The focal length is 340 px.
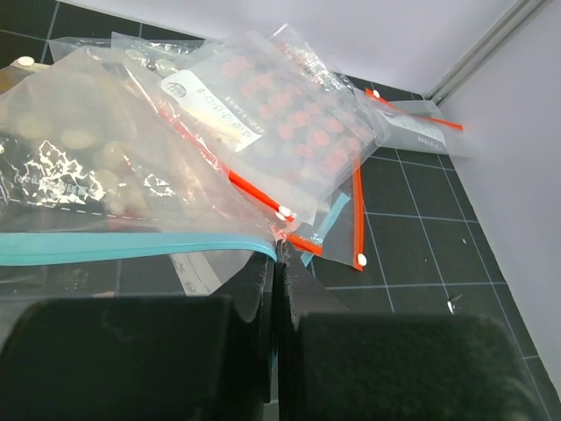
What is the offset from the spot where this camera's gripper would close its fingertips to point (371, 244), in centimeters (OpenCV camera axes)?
(12.5, 2.9, 31.9)

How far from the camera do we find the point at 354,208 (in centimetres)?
47.9

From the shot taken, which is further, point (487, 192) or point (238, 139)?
point (487, 192)

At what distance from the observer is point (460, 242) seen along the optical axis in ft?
1.785

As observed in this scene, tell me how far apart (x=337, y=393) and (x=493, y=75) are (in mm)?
788

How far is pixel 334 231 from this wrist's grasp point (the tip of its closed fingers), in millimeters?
305

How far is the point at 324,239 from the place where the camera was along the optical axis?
432 mm

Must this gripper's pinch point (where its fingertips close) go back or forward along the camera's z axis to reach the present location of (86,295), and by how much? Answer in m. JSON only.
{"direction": "forward", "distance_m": 0.156}

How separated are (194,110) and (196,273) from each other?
0.722ft

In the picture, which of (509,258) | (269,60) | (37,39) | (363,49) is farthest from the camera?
(363,49)

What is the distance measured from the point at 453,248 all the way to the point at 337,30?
0.416 m

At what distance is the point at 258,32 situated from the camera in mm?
564

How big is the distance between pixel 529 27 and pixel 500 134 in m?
0.185

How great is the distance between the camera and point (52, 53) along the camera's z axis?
15.86 inches

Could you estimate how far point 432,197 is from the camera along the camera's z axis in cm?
57.2

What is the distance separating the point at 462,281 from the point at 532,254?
17.1 centimetres

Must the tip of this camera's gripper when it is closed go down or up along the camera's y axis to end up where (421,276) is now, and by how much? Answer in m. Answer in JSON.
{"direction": "down", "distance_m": 0.075}

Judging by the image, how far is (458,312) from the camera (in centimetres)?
47.1

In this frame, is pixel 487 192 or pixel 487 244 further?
pixel 487 192

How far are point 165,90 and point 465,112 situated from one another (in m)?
0.595

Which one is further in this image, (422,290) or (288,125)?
(288,125)

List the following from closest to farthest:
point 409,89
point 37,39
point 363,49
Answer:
point 37,39 < point 363,49 < point 409,89

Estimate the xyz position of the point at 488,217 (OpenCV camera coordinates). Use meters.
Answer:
(0.371, 0.014, 0.610)

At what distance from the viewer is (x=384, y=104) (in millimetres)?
610

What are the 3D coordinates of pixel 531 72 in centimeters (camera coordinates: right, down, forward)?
(43.3, -23.9, 58.8)

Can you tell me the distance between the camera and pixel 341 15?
57.3cm

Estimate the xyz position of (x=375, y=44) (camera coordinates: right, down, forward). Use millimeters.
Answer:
(174, -308, 633)
